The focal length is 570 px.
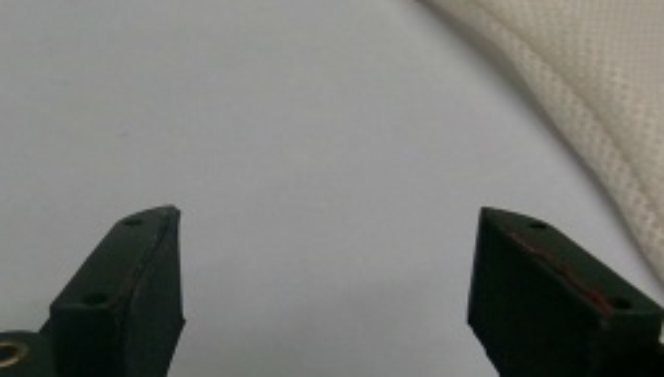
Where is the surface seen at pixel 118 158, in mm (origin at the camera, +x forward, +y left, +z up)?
(164, 64, 9)

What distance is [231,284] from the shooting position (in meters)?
0.145

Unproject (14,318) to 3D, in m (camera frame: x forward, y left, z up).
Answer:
(0.124, 0.075, -0.030)

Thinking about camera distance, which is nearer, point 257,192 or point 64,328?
point 64,328

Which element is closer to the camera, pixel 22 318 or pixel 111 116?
pixel 22 318

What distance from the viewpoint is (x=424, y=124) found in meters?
0.207

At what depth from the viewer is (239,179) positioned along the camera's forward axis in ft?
0.560

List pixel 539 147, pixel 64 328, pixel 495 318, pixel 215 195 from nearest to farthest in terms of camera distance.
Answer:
pixel 64 328 → pixel 495 318 → pixel 215 195 → pixel 539 147

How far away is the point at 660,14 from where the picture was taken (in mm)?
264

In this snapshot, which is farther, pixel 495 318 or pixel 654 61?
pixel 654 61

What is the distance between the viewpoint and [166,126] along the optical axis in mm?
178

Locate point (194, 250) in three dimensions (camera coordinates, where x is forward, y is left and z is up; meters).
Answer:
(0.150, 0.037, -0.017)

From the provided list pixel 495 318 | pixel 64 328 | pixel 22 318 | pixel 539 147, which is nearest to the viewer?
pixel 64 328

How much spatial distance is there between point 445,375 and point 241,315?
0.053 meters

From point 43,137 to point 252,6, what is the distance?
0.349 ft

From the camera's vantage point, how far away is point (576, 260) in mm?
85

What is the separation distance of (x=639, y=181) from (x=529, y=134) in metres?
0.038

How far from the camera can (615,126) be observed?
209mm

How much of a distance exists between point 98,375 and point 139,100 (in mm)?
132

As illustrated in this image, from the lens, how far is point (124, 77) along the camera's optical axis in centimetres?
18.9

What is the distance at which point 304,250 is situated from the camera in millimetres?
158

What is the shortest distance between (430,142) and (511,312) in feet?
0.383

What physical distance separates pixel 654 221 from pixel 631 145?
0.098 ft
